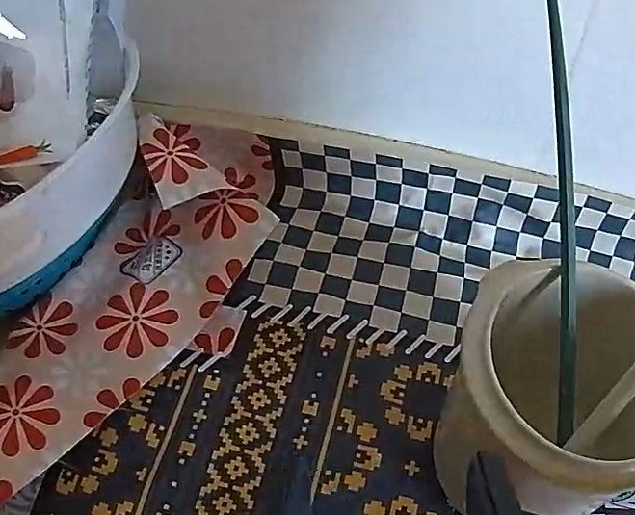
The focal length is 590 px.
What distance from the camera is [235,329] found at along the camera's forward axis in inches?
11.68

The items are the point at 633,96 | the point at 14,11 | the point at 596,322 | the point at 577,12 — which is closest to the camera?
the point at 14,11

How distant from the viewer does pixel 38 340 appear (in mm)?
269

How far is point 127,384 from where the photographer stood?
25.6 cm

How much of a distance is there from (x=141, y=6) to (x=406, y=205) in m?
0.194

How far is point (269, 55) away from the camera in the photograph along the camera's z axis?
31.2cm

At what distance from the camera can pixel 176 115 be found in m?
0.349

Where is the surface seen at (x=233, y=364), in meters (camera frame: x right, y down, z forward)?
(-0.041, 0.051, 0.284)

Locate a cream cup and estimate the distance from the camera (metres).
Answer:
(490, 374), 0.178 metres

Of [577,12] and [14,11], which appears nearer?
[14,11]

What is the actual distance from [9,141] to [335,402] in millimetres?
187

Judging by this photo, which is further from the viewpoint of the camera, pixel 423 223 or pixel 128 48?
pixel 423 223

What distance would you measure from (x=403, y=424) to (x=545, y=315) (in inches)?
3.48

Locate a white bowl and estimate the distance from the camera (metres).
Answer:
(41, 239), 0.234 metres

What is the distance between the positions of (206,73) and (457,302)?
0.193 metres

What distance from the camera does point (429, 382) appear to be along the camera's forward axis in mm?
277

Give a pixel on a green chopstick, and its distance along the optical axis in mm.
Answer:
(565,182), 197 mm

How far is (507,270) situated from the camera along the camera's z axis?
0.209 metres

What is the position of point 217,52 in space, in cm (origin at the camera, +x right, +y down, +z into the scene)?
(-5.8, -11.6, 31.8)

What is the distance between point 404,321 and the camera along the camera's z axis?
0.300 metres
